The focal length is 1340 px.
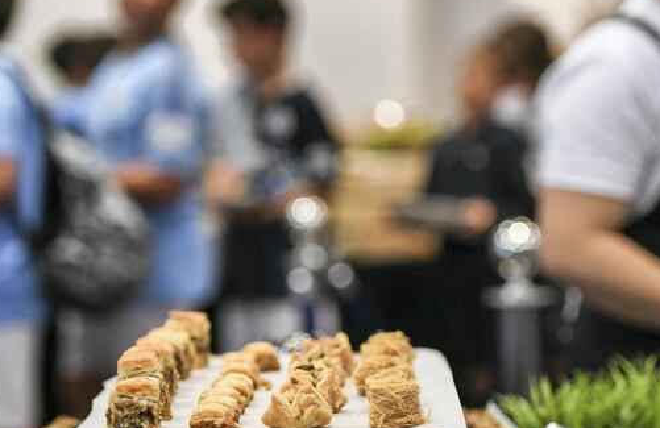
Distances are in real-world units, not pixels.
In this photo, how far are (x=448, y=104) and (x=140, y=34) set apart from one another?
12.8 feet

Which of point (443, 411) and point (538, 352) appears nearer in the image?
point (443, 411)

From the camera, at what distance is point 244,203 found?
16.1 feet

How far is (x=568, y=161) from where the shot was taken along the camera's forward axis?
226cm

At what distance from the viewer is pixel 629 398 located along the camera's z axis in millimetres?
1665

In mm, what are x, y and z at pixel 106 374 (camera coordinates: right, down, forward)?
(-730, 524, 4337)

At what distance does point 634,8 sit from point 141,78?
2.25 metres

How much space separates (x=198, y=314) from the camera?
1618 mm

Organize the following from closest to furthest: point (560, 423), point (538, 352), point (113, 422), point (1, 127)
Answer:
point (113, 422), point (560, 423), point (1, 127), point (538, 352)

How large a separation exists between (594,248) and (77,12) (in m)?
4.98

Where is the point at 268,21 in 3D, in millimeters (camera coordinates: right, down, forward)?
(-227, -704, 4940)

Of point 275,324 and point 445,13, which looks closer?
point 275,324

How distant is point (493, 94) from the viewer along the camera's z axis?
16.9 ft

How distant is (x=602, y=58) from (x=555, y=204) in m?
0.25

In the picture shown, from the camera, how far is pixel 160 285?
14.5 ft

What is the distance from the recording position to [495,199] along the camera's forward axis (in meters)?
5.01

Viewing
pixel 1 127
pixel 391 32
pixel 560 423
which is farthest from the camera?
pixel 391 32

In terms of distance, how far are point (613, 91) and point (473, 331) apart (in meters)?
2.98

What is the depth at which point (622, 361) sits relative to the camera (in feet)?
7.10

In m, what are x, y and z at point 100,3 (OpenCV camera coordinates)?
(-1.17, -1.08, 6.85)

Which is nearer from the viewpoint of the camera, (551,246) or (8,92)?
(551,246)

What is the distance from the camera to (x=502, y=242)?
482cm

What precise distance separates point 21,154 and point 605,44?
2065 millimetres
